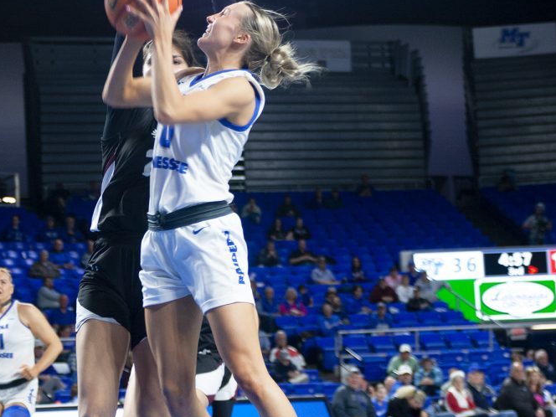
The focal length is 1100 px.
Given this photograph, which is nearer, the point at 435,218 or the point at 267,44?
the point at 267,44

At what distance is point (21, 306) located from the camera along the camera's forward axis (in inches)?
337

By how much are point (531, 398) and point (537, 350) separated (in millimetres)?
3958

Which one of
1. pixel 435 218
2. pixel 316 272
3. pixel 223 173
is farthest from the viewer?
pixel 435 218

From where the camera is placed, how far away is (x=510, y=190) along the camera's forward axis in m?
30.4

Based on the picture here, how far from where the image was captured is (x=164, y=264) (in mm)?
4495

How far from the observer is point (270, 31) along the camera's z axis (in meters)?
4.76

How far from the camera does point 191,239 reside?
440 centimetres

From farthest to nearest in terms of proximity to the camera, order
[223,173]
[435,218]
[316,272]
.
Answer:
[435,218], [316,272], [223,173]

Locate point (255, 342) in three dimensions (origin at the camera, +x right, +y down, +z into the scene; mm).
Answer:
(-89, 538, 4412)

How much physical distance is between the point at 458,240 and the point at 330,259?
4.26 metres

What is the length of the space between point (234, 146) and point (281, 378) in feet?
43.9

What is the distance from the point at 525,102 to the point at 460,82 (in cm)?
189

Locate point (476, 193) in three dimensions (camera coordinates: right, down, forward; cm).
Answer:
(552, -41, 3111)

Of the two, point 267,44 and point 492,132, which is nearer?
point 267,44

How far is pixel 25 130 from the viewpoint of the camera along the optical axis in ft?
92.0

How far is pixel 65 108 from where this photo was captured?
1104 inches

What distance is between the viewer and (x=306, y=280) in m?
23.3

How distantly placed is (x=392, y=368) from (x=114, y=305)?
46.6ft

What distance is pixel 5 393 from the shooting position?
27.2ft

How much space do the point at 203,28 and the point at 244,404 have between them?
1645 centimetres

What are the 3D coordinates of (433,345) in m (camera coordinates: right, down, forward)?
(2.93, 2.59, 21.13)
